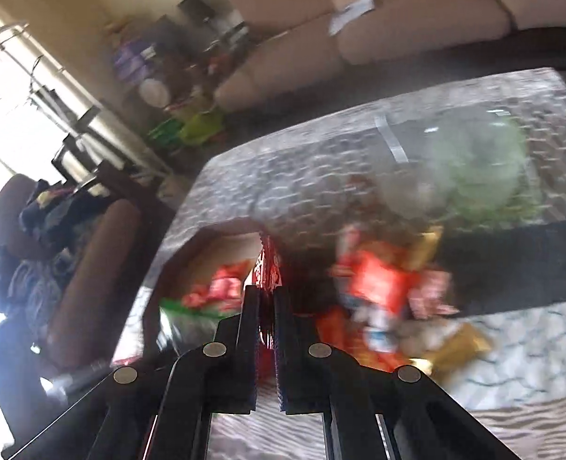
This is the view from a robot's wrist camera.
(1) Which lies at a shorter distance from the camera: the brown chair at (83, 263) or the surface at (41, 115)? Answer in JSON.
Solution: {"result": "brown chair at (83, 263)"}
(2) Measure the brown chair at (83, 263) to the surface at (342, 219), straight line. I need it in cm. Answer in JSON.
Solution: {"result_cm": 96.1}
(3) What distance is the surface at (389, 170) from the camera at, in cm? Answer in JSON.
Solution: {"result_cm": 40.5}
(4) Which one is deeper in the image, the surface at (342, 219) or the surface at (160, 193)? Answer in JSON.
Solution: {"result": "surface at (160, 193)"}
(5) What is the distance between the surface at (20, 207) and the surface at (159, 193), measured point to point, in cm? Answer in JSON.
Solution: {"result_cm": 73.4}
